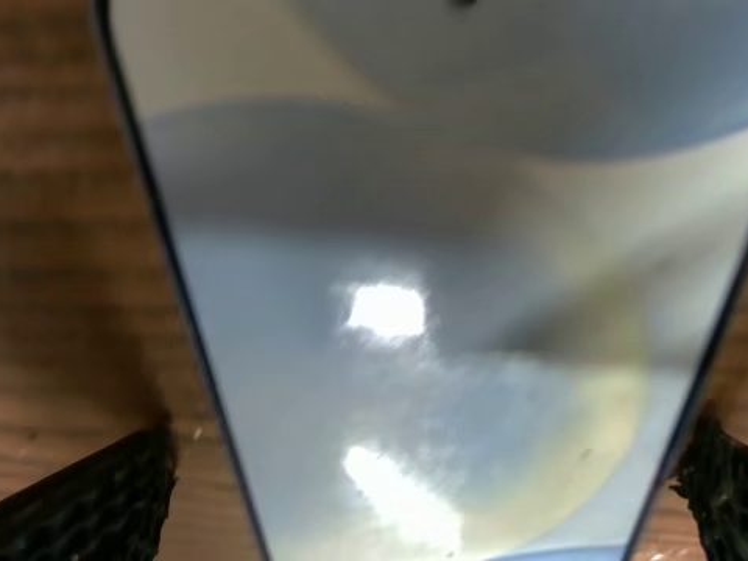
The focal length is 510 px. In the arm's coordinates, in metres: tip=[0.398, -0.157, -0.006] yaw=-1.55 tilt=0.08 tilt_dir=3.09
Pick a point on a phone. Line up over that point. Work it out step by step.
Phone: pixel (465, 179)
Where the gripper would land: (411, 455)
Gap right in the image ≈ 0.007 m
Gap up in the image ≈ 0.055 m
Image right, in the arm's axes = (cos(yaw), sin(yaw)) = (cos(-1.55), sin(-1.55)) = (0.021, -1.000)
Image up, in the arm's axes = (-sin(yaw), cos(yaw)) = (1.000, 0.021)
Move = gap right × image right + gap up × image up = 0.007 × (0.021, -1.000) + 0.055 × (1.000, 0.021) = (0.055, -0.006) m
Target = tip + move = (0.398, -0.157) + (0.055, -0.006) = (0.453, -0.163) m
Length of the move = √(0.055² + (-0.006)²) = 0.055 m
Lined up to begin with (within 0.02 m)? 0.055 ≥ 0.02, so no
